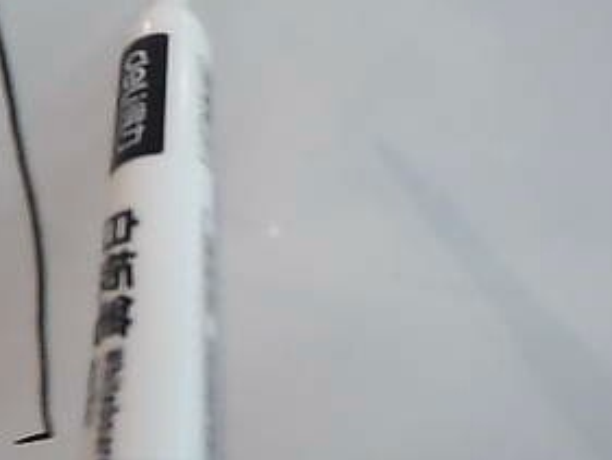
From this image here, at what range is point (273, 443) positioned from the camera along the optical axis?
0.243 meters

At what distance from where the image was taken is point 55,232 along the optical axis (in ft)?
0.783

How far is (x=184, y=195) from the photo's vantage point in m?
0.126

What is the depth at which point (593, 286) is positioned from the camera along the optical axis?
204 millimetres

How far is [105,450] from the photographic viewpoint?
0.100 m

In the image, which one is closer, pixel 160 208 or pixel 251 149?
pixel 160 208

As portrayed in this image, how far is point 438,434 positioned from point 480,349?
0.025 meters

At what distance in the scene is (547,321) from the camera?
21.0 centimetres

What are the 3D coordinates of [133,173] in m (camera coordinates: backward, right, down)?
(-0.126, -0.022, -0.007)

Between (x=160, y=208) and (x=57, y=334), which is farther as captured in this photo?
(x=57, y=334)

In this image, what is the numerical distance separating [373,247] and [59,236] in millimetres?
79

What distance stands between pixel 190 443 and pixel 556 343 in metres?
0.126

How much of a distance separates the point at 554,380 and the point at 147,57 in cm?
12.0

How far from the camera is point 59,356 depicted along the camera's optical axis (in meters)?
0.253

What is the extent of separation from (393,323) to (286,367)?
0.029m

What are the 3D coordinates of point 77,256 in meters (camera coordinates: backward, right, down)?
(-0.240, -0.056, 0.006)

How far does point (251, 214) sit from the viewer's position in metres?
0.221

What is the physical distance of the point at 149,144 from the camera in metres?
0.129

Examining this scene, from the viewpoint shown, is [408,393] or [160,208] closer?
[160,208]

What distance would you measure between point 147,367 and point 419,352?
0.405ft

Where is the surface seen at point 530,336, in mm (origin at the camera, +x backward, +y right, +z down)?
(-212, 47, 22)
